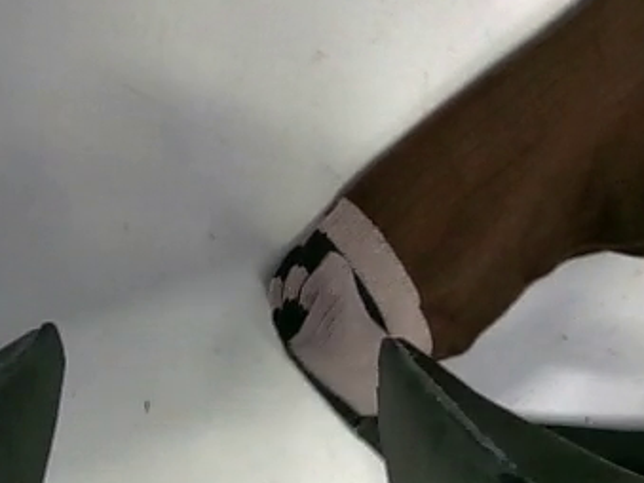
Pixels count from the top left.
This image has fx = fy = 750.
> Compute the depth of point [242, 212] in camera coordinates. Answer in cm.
The range from the camera to point [242, 212] is 17.8 cm.
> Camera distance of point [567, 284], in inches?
In camera coordinates, point [567, 284] has a depth of 10.8 in.
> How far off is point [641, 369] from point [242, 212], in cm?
As the crow flies, point [242, 212] to point [641, 369] is 24.0 cm.
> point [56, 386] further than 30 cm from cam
no
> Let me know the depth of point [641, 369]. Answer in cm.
The z-distance from the camera to point [641, 369] is 34.4 cm.
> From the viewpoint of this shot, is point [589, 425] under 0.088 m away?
no
